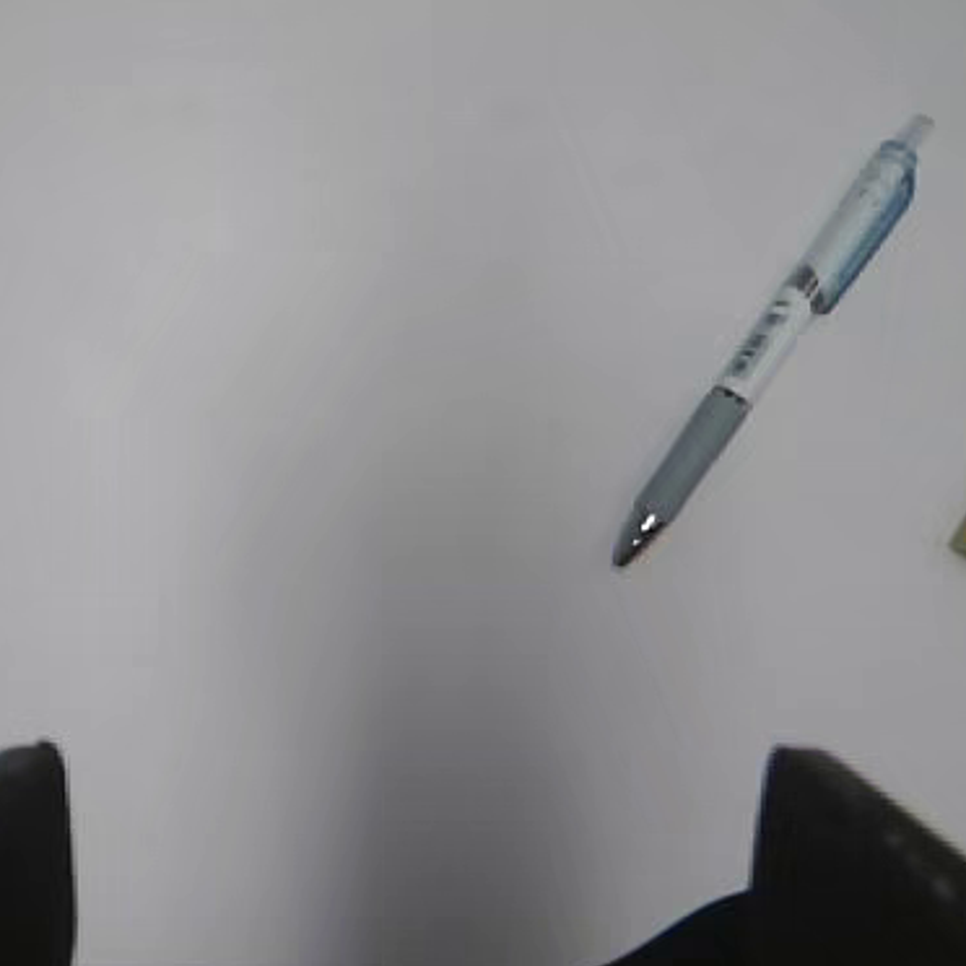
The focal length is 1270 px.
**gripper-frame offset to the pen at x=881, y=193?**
Right by 13.1 cm / up by 2.5 cm / forward by 25.3 cm

